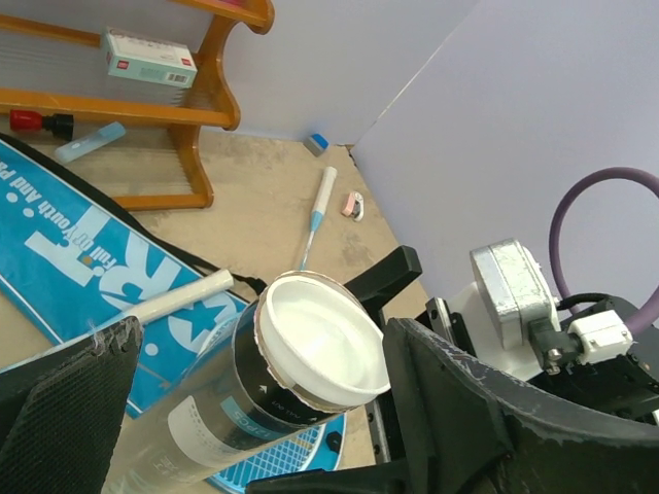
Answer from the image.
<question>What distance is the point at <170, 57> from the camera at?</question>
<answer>57.2 cm.</answer>
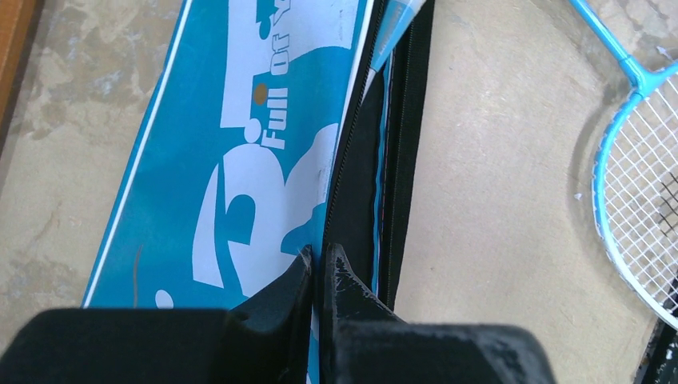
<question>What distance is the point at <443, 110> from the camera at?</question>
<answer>25.8 cm.</answer>
